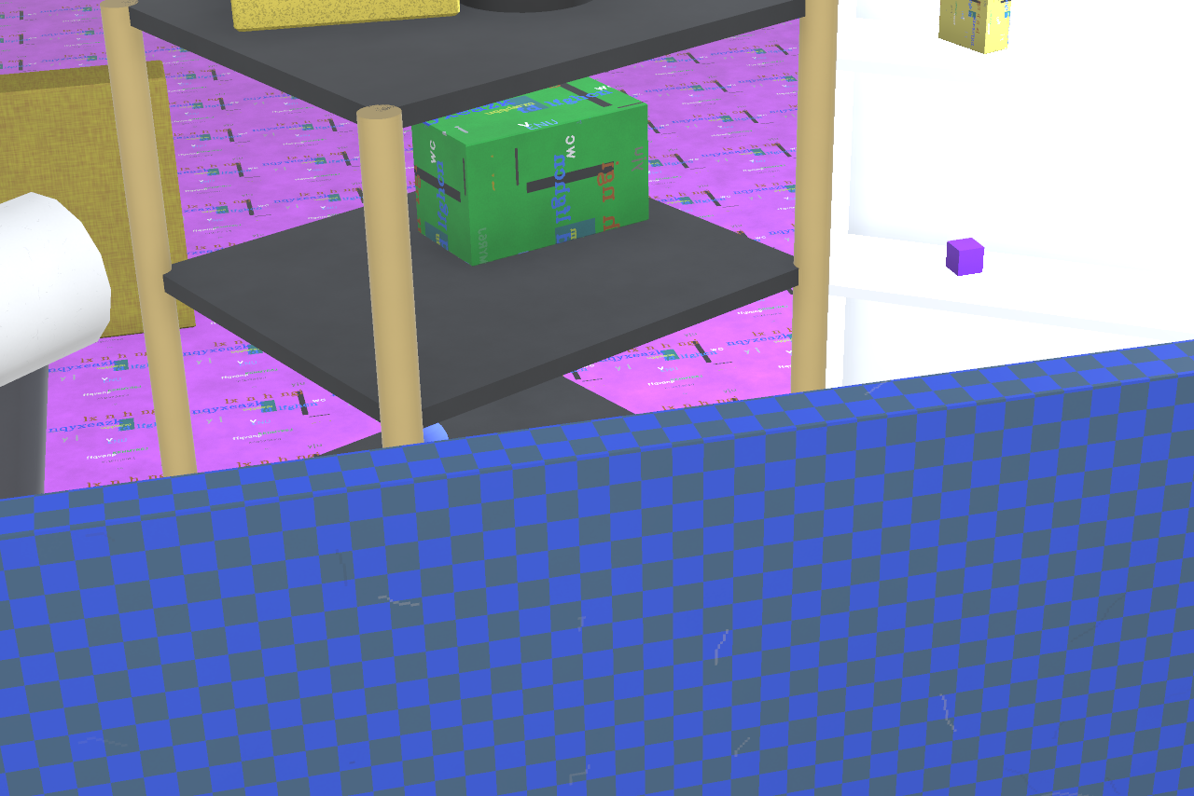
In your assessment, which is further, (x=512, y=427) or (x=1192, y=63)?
(x=1192, y=63)

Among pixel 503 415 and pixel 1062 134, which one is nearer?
pixel 503 415

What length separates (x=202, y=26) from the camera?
1.03 metres

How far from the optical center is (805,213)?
1.11 m

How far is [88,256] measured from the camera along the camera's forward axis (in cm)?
75.6

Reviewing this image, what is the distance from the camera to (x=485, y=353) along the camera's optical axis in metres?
1.04

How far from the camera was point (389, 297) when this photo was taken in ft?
3.08

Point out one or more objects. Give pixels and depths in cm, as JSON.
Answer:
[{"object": "box", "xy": [532, 171], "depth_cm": 113.8}]

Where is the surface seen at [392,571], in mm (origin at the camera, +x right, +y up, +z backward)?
(-54, -46, -540)

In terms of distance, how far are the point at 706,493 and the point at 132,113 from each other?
635 millimetres

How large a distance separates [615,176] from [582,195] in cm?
2.3

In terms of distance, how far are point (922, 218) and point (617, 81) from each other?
5.968 feet

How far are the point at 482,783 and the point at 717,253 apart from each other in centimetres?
61.1

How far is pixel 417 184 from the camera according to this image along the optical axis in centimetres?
117.2

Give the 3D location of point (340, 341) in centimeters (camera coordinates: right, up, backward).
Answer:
(-13.3, 2.9, -105.6)

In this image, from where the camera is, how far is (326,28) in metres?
1.03

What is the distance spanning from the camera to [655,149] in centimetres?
410.7

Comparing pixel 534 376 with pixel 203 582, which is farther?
pixel 534 376
